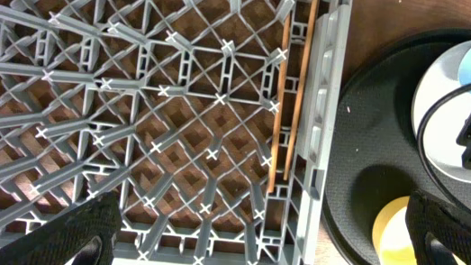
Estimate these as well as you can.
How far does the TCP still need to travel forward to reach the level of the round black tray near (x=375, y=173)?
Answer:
About 23.8 cm
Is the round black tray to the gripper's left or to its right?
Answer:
Right
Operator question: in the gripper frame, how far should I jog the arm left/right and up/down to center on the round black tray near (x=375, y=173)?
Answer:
14.8 cm right, 18.3 cm down
